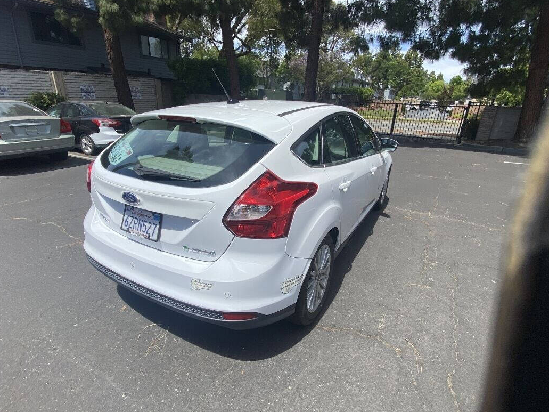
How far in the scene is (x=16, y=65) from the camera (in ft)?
49.7

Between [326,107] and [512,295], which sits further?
[326,107]

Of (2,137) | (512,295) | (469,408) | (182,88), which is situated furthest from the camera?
(182,88)

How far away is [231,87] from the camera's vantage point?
17218 millimetres

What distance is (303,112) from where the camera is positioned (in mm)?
2764

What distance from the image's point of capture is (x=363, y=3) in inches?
504

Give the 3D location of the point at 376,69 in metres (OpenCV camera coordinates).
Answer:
(22.81, -30.60, 73.61)

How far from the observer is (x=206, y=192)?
1.99 meters

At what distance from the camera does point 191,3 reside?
12.4 metres

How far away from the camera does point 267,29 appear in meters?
25.3

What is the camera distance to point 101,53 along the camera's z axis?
1801 cm

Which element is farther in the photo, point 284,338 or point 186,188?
point 284,338

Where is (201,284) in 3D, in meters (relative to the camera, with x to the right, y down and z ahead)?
(-0.46, 0.49, 2.04)

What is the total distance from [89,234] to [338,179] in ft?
6.68

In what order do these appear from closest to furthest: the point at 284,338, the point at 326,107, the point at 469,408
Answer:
the point at 469,408 → the point at 284,338 → the point at 326,107

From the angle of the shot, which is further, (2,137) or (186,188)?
(2,137)

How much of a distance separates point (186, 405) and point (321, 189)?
5.31ft

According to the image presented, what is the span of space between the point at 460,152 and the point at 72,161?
11.8m

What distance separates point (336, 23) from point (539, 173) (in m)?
15.6

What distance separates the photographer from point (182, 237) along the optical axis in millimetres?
2099

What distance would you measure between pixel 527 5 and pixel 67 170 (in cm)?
1223

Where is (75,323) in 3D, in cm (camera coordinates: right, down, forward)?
(-154, 91, 254)

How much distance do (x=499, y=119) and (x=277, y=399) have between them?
52.0 feet
